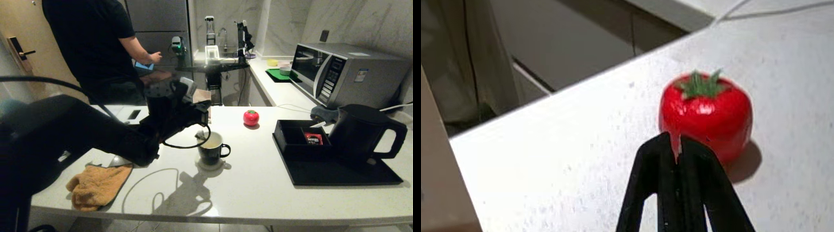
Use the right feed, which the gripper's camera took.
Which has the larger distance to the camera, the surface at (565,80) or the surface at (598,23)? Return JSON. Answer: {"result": "surface at (565,80)"}
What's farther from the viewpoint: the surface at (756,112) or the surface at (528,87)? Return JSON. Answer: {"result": "surface at (528,87)"}
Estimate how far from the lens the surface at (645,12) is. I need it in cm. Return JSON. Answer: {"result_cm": 79.5}
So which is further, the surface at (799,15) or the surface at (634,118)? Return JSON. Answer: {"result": "surface at (799,15)"}
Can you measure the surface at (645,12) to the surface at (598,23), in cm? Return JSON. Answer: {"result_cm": 15.5}
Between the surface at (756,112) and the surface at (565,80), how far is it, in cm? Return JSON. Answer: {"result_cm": 72.8}
